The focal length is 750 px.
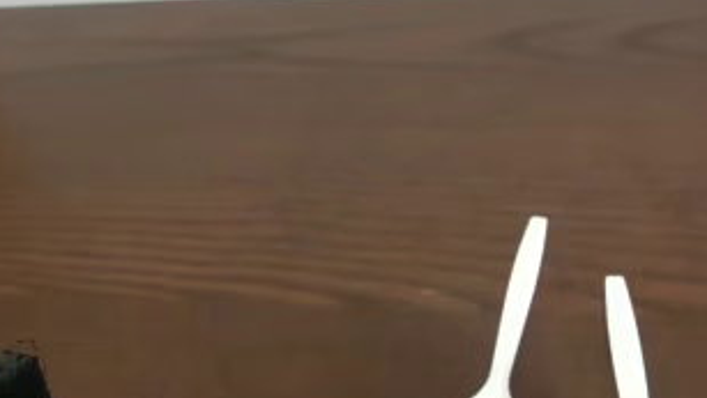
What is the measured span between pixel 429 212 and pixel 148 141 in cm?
20.1

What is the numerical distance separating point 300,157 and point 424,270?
0.411 ft

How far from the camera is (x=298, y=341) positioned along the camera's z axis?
33.2 cm

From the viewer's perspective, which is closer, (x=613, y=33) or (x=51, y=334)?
(x=51, y=334)

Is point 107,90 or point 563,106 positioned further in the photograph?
point 107,90

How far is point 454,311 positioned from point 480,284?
0.064ft

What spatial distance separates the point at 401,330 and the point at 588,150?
0.517ft

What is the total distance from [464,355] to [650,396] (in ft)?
0.240

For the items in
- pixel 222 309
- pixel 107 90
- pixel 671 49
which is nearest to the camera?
pixel 222 309

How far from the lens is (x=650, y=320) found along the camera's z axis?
12.24 inches

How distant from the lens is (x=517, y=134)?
0.429 meters

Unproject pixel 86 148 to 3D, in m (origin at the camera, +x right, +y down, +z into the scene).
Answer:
(-0.171, -0.033, 0.488)

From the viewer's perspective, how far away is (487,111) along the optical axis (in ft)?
1.488

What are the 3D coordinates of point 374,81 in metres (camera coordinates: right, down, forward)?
(0.014, -0.080, 0.502)

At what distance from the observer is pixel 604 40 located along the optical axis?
1.649 ft

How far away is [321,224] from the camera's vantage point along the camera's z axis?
0.393 meters

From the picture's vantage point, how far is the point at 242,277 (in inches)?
14.59

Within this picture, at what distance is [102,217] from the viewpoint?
0.426 m

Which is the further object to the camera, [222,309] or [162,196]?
[162,196]

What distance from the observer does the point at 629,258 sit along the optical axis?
339mm

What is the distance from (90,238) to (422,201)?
0.179 meters

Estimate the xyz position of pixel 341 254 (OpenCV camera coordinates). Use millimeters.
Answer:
(-5, 26, 372)

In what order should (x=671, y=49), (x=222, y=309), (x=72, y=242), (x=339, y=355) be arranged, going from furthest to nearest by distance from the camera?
(x=671, y=49)
(x=72, y=242)
(x=222, y=309)
(x=339, y=355)
